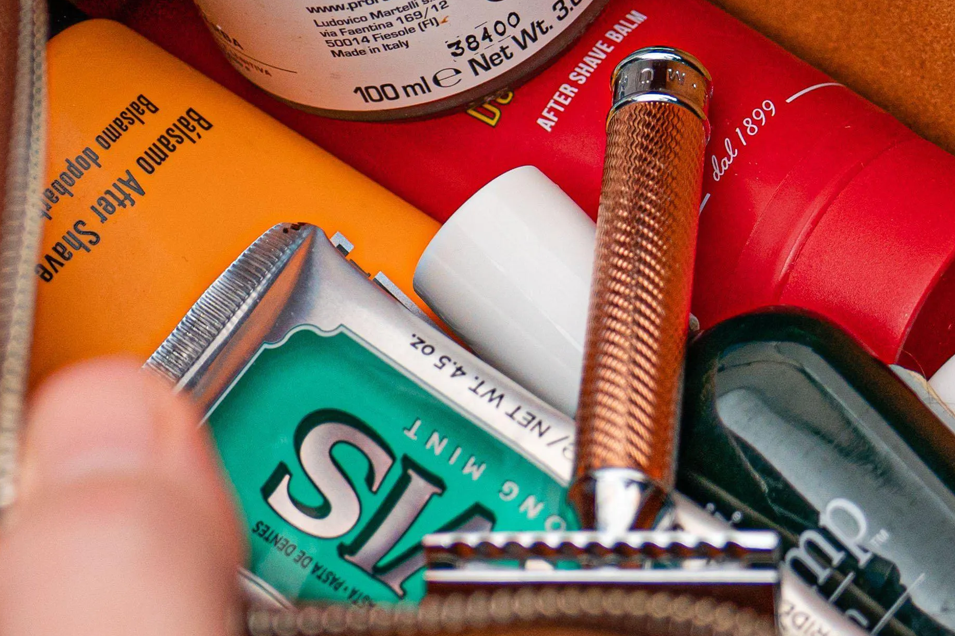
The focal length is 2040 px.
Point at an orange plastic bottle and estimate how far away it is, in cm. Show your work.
Location: (174, 198)
Edges: (44, 193), (430, 218)
Size in the image = sqrt((430 - 44)^2 + (218 - 193)^2) = 387 px
Actual size: about 5.3 cm
Distance from the camera = focal length * actual size / size in the image = 2040 * 5.3 / 387 = 27.9 cm
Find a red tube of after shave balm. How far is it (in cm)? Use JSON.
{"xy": [763, 178], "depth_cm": 28.8}
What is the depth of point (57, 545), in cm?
17.9
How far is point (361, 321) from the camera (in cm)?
25.5
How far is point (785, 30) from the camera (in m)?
0.318
